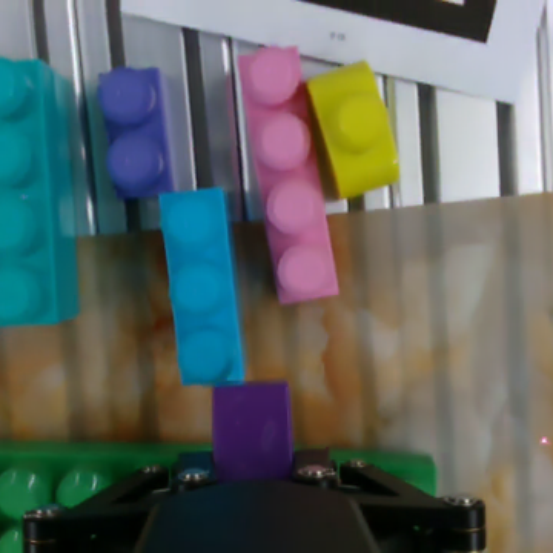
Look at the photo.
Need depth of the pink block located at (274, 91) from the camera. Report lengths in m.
0.329
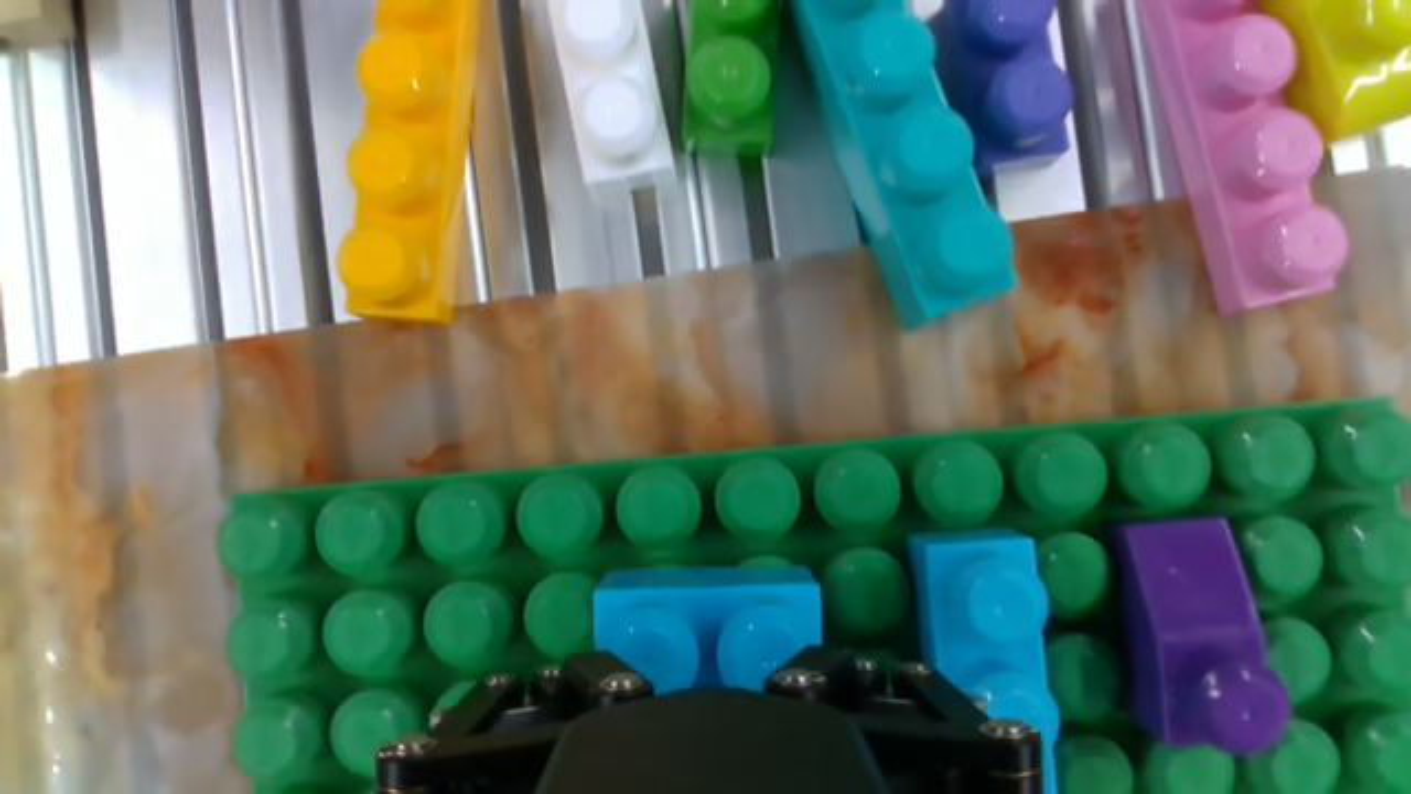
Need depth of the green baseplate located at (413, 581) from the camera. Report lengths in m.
0.329
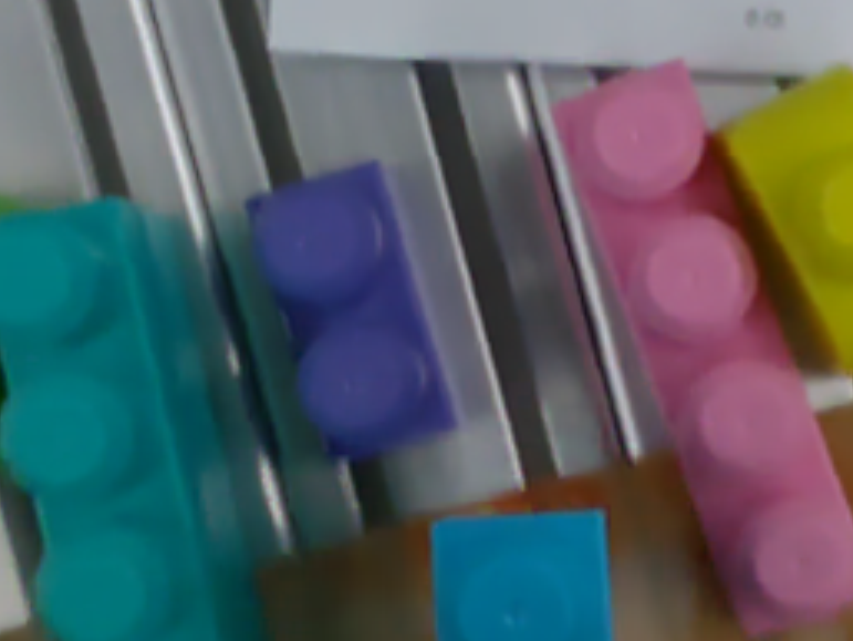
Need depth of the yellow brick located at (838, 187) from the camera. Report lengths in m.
0.289
